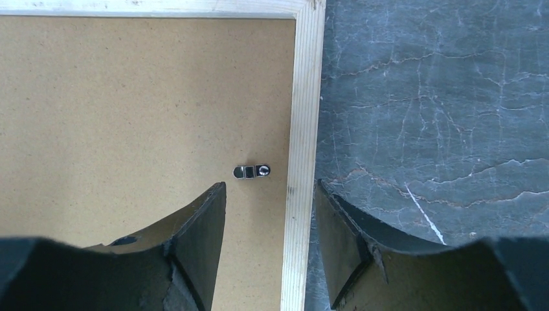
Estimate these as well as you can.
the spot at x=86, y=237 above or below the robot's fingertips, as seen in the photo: below
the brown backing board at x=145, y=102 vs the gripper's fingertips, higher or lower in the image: higher
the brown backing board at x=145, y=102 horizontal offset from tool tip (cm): left by 7.7
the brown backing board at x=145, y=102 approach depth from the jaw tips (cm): 5.4
